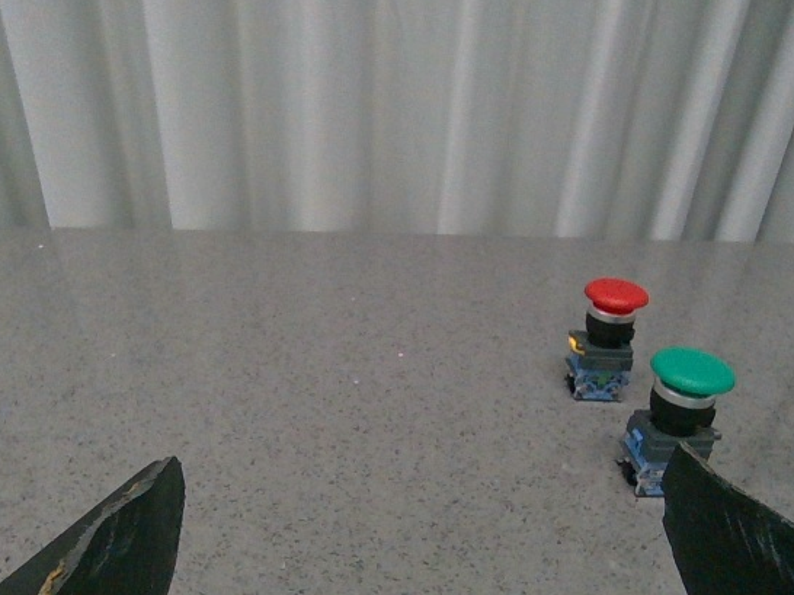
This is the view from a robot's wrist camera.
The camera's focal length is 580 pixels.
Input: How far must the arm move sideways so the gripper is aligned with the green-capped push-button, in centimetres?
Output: right by 15.2
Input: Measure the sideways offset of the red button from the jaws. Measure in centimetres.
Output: right by 14.7
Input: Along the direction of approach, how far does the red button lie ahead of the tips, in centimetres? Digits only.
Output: 24.5
